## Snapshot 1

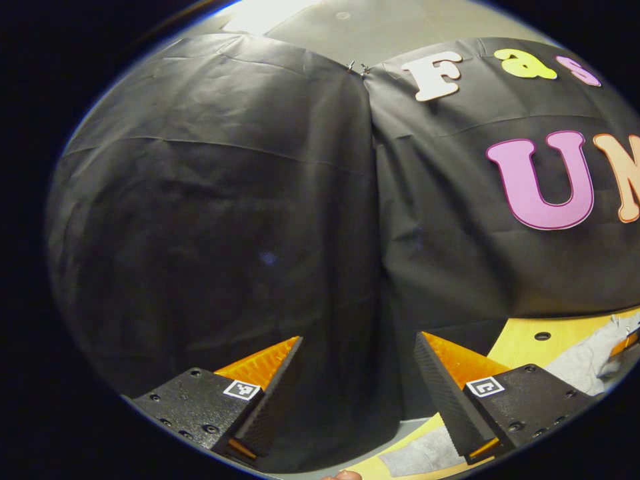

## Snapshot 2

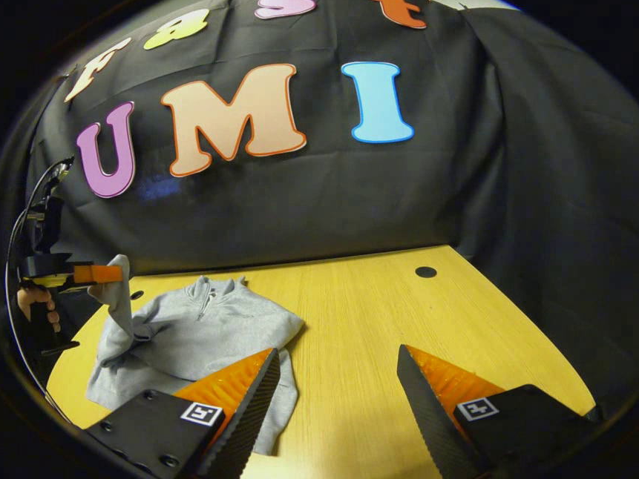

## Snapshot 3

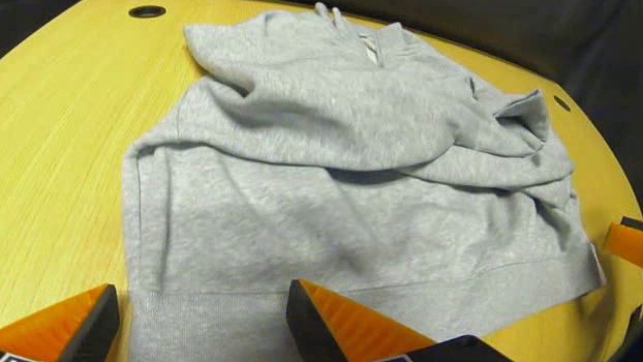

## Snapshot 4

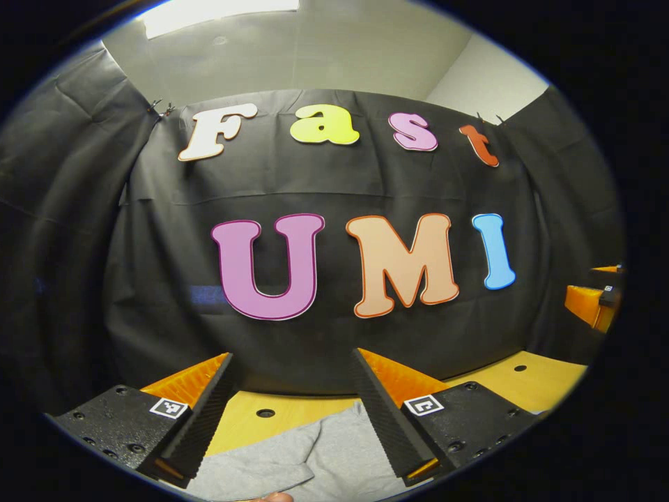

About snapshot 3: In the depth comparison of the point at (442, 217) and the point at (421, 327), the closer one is the point at (421, 327).
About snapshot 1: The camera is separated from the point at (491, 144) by 40.2 cm.
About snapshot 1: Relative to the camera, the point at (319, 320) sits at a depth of 40.9 cm.
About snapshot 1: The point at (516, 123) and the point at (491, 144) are 12.5 cm apart.
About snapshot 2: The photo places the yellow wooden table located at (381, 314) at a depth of 43.3 cm.
